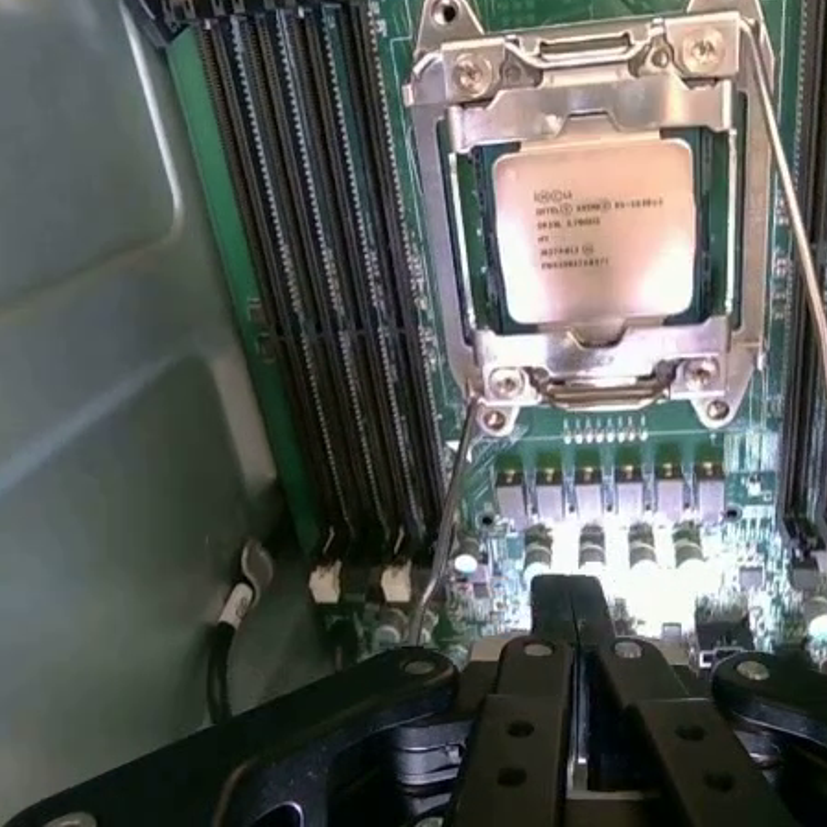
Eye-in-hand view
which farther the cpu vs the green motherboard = green motherboard
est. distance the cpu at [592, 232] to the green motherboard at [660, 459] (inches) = 2.5
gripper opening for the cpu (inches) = 1.7
